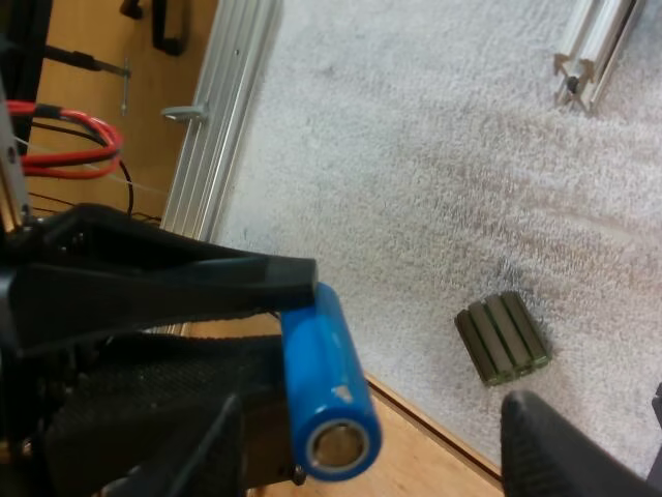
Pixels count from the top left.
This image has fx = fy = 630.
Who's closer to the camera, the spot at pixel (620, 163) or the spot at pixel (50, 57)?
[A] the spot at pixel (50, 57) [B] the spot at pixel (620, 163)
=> B
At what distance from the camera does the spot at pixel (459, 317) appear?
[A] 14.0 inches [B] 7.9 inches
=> A
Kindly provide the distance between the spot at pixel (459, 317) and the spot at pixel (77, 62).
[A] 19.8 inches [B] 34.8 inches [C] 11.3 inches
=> B
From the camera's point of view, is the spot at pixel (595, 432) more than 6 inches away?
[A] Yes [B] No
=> A
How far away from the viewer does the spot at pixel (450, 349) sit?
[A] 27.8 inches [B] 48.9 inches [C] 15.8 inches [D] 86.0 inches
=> C
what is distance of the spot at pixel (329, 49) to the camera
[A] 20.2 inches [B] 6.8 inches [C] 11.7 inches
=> A
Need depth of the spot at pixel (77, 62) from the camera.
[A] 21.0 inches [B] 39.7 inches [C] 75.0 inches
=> B
